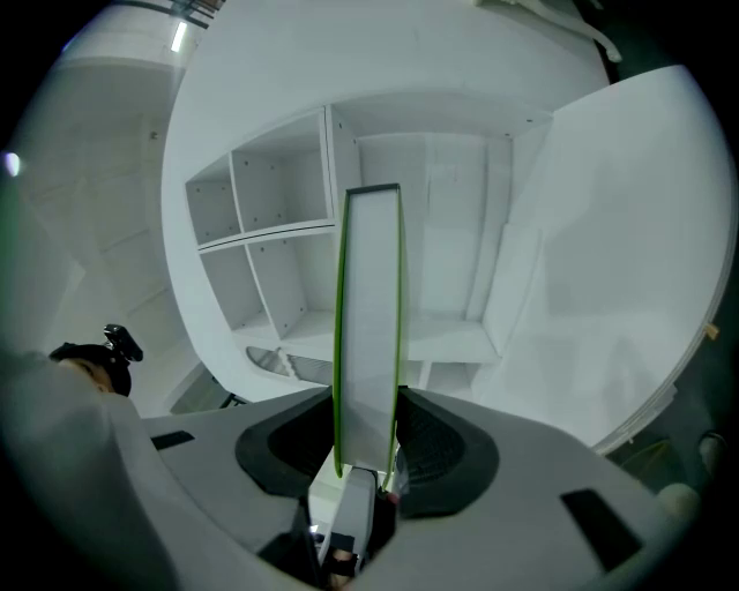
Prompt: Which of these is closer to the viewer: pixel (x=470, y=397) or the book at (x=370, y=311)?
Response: the book at (x=370, y=311)

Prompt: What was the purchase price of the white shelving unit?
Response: The price of the shelving unit cannot be determined from the photo.

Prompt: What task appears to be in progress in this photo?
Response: A gripper appears to be placing a held object into a white shelving unit.

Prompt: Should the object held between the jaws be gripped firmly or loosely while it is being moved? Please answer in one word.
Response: Firmly

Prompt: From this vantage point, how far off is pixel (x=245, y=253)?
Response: 29.4 inches

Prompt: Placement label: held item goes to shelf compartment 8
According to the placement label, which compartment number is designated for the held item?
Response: Compartment 8

